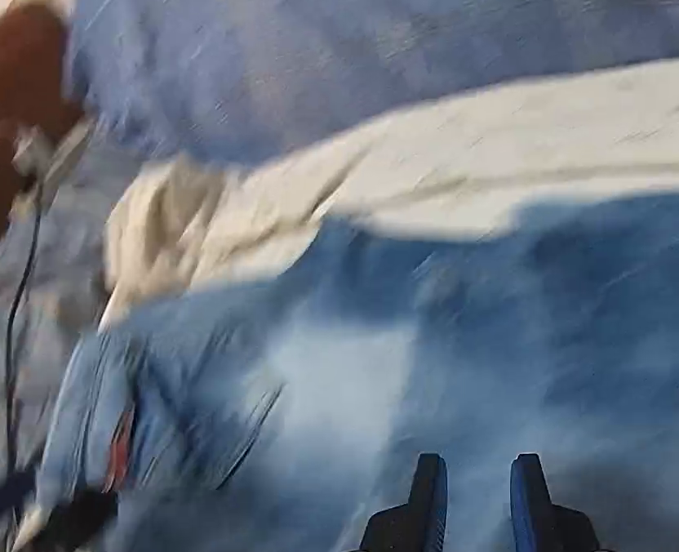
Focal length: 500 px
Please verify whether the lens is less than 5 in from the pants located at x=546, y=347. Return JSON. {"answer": false}
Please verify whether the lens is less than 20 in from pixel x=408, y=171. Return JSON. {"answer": true}
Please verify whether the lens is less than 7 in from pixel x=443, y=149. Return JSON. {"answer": false}
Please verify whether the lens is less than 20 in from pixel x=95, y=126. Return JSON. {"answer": false}
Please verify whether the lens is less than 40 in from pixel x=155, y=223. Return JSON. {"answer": true}
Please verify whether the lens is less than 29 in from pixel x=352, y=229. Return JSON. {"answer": true}
